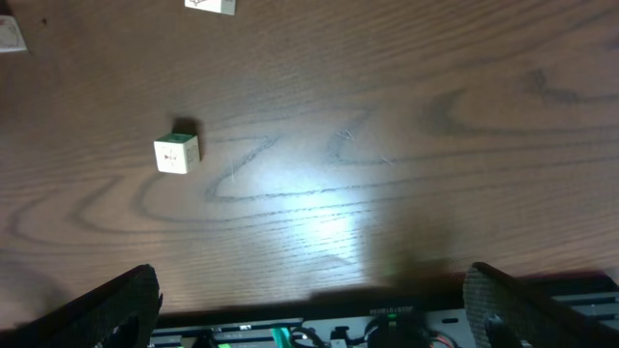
Query: to reach the white block near (177, 150) do the jaws go right?
Result: no
Query: What's the remaining forward stroke to the white block near (177, 150)? [mm]
Result: about 198 millimeters
